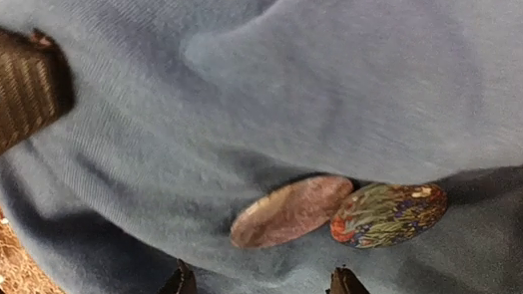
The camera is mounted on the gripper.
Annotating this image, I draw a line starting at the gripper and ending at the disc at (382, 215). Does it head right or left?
Right.
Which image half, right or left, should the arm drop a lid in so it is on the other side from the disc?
Left.
